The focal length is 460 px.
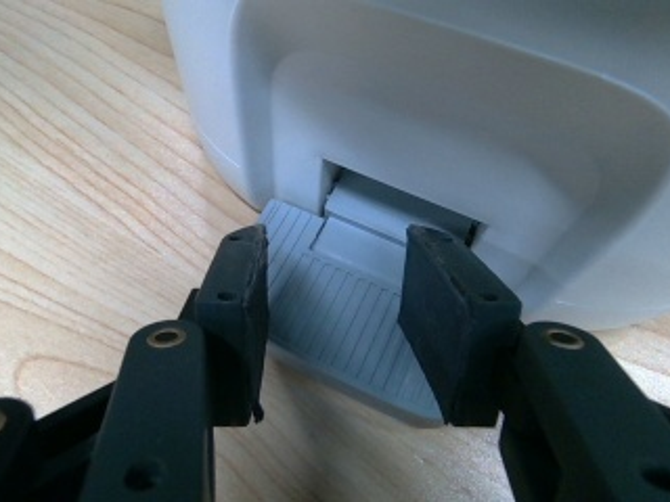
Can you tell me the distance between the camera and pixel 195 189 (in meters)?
0.141

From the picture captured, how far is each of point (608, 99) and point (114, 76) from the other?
16.6 cm

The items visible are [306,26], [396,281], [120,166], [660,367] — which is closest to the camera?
[306,26]

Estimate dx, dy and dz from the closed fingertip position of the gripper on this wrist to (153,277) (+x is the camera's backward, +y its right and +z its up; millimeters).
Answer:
(-11, -51, -1)

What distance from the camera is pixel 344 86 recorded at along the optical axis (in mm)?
89

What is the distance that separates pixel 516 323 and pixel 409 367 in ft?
0.089

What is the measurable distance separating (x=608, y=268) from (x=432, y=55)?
53mm

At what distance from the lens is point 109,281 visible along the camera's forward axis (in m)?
0.122

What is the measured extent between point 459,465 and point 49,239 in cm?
12.6

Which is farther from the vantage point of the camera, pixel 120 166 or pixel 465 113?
pixel 120 166

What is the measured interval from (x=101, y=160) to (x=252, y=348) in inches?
4.17

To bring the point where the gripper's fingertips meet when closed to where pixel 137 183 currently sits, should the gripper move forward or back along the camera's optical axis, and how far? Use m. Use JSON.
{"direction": "forward", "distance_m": 0.028}

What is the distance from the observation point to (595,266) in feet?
0.297

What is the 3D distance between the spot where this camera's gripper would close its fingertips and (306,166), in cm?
2.9

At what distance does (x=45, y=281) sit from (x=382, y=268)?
9.3 cm

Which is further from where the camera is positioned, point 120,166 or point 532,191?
point 120,166

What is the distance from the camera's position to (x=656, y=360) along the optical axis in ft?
0.408

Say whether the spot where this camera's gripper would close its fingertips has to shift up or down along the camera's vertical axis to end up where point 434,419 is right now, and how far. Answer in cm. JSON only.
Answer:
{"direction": "down", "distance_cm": 3.1}

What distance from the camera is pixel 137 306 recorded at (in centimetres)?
11.9

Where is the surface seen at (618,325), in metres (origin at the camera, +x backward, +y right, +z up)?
(-0.113, 0.067, -0.018)

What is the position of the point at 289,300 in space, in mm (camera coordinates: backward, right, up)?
(-98, -10, -11)

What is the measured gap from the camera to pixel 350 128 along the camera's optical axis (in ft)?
0.324

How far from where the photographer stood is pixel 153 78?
0.168 meters

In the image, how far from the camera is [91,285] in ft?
0.396

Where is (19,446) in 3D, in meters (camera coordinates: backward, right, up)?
(-0.049, -0.036, -0.022)

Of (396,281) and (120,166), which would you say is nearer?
(396,281)

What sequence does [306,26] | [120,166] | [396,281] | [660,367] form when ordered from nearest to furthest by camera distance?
[306,26] < [396,281] < [660,367] < [120,166]
